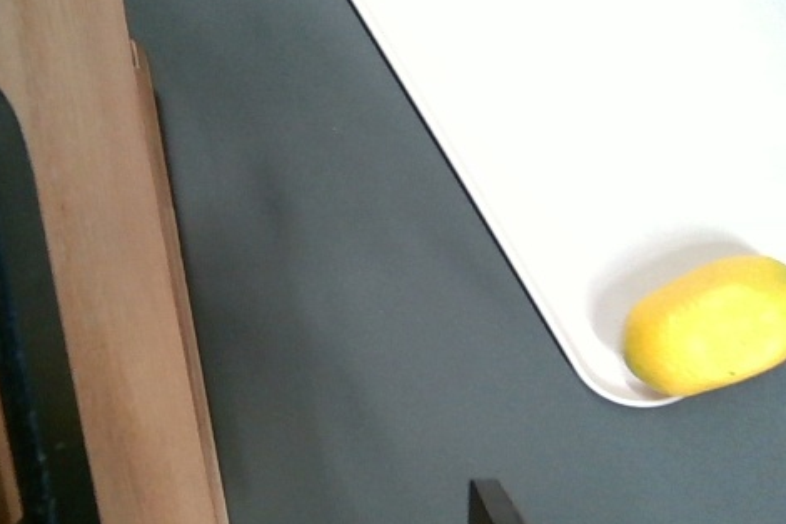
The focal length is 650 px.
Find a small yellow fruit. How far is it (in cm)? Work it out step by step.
Location: (723, 324)
Opposite edges: (695, 271), (744, 377)
Size in pixels = √((744 - 695)² + (377 - 271)²) = 117 px
Actual size ≈ 5.1 cm
Depth = focal length × actual size / size in pixels = 650 × 5.1 / 117 = 28.3 cm
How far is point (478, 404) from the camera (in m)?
0.37
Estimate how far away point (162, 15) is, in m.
0.39
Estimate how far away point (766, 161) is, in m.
0.30
